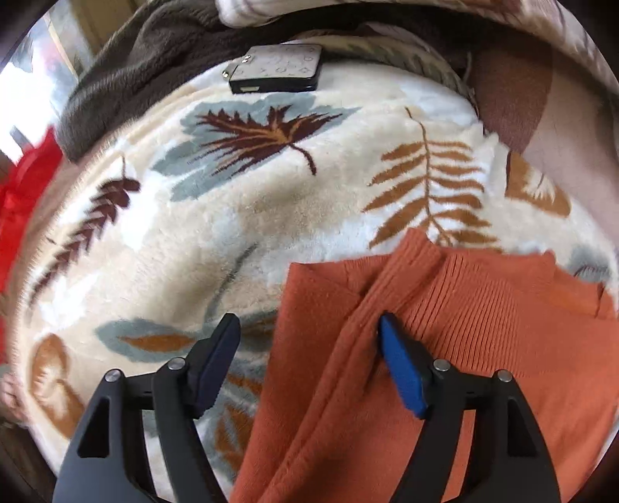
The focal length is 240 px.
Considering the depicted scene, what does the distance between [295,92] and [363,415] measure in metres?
0.245

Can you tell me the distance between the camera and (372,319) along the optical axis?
4.03 inches

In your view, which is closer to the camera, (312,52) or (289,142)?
(289,142)

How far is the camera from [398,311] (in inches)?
4.12

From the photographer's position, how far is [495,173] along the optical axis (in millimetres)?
161

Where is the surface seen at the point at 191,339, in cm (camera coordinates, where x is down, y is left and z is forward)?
(4.9, 6.7, 12.0)

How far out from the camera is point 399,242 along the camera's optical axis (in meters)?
0.131

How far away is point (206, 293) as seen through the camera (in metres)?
0.128

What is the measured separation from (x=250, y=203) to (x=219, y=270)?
0.146ft

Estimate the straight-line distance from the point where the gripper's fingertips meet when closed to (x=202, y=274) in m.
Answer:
0.067

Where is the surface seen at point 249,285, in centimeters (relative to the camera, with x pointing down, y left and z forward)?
(1.7, 3.2, 13.0)

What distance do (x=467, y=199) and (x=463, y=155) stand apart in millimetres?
50

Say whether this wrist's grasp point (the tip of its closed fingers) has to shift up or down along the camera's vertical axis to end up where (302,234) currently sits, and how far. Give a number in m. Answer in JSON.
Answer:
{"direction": "up", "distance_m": 0.048}

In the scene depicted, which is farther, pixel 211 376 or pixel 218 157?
pixel 218 157

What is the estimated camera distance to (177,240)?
5.54 inches

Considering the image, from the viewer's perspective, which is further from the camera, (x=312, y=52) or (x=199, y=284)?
(x=312, y=52)

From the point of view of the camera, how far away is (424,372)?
6.5 centimetres

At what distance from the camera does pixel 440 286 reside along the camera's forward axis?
0.107m

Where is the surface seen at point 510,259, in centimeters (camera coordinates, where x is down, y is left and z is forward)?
(0.3, -12.9, 11.0)

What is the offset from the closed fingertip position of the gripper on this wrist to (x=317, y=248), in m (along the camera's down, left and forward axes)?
(-0.040, -0.005, 0.008)

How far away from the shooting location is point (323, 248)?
0.137m

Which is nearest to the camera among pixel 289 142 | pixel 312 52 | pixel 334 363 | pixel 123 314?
pixel 334 363

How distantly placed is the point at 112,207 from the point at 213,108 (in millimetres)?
134

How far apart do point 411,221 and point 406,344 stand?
0.088 m

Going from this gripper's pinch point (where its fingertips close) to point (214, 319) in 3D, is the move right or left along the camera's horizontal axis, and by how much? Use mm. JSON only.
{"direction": "left", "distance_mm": 54}

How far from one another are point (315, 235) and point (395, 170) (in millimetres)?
78

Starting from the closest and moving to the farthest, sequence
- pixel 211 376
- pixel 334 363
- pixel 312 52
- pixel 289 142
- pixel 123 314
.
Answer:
pixel 211 376
pixel 334 363
pixel 123 314
pixel 289 142
pixel 312 52
